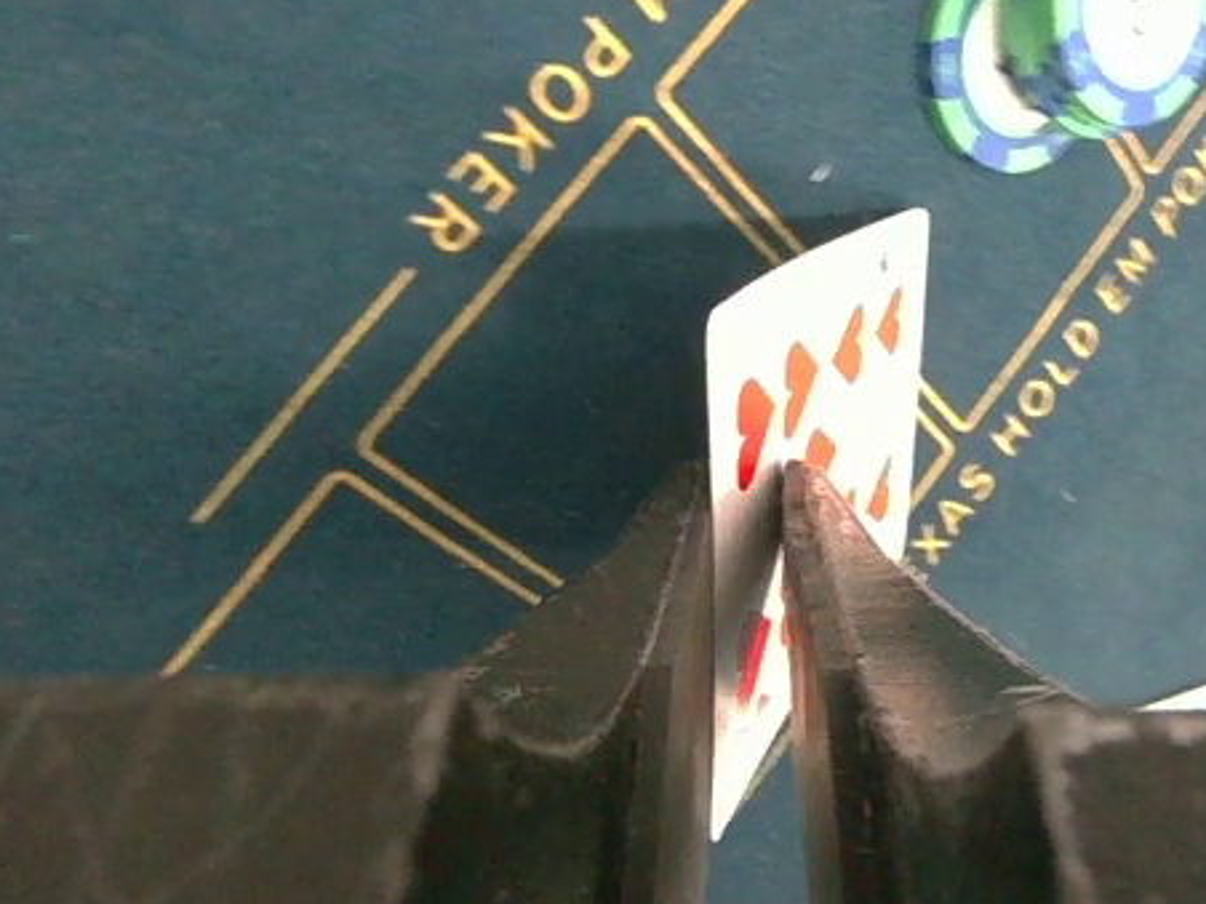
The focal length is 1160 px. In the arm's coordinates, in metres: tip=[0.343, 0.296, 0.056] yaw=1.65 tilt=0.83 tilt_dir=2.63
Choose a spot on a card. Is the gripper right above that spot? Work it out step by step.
Card: pixel (812, 337)
Going straight down, the gripper lands at: (745, 551)
Offset right in the picture ≈ 0.007 m
Offset up in the picture ≈ 0.028 m
Picture right, in the arm's axes = (cos(yaw), sin(yaw)) = (cos(1.65), sin(1.65)) = (-0.079, 0.997)
Picture up, in the arm's axes = (-sin(yaw), cos(yaw)) = (-0.997, -0.079)
Move = offset right × picture right + offset up × picture up = 0.007 × (-0.079, 0.997) + 0.028 × (-0.997, -0.079) = (-0.028, 0.005) m
New position = tip + move = (0.343, 0.296) + (-0.028, 0.005) = (0.315, 0.301) m
Distance to move = √((-0.028)² + 0.005²) = 0.028 m
Lined up (within 0.02 m)? 0.028 ≥ 0.02, so no
